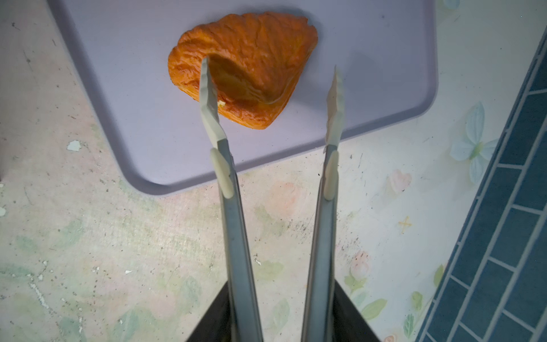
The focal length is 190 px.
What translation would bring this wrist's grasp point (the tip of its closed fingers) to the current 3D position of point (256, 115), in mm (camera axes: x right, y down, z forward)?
(-19, -105, 84)

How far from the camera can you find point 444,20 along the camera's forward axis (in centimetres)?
24.7

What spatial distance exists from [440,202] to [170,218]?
388mm

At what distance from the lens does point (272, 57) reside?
0.564 ft

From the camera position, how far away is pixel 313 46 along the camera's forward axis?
19.6 centimetres

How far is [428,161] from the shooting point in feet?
0.931

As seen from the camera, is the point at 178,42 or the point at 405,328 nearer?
the point at 178,42

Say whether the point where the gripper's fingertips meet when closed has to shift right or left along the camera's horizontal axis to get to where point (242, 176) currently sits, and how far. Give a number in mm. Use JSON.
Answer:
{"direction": "left", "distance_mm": 41}

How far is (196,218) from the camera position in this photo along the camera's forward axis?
8.95 inches

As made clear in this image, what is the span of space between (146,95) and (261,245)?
202 millimetres

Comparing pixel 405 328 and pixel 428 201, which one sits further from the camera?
pixel 405 328

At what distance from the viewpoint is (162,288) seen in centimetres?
23.5

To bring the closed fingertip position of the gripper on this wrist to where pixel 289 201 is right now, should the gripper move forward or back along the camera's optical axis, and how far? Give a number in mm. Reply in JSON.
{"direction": "forward", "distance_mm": 154}

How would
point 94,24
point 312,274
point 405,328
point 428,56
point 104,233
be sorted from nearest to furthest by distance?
1. point 312,274
2. point 94,24
3. point 104,233
4. point 428,56
5. point 405,328

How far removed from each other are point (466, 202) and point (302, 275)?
0.292 metres

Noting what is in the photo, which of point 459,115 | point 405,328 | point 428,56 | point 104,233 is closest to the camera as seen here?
point 104,233

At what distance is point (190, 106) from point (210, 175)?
71mm

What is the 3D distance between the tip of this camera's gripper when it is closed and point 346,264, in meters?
0.228

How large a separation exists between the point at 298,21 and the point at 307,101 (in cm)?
7.1

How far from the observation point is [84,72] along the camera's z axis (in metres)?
0.175

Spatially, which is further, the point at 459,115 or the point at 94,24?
the point at 459,115

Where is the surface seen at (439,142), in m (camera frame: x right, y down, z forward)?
(0.235, -0.050, 0.282)

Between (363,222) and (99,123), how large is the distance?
0.324 m

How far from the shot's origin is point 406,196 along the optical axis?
0.287 metres

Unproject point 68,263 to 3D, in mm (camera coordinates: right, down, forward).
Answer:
(-228, 85, 208)

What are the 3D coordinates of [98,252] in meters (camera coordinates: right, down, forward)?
(-0.199, 0.076, 0.212)

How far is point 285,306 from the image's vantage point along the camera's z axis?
277 millimetres
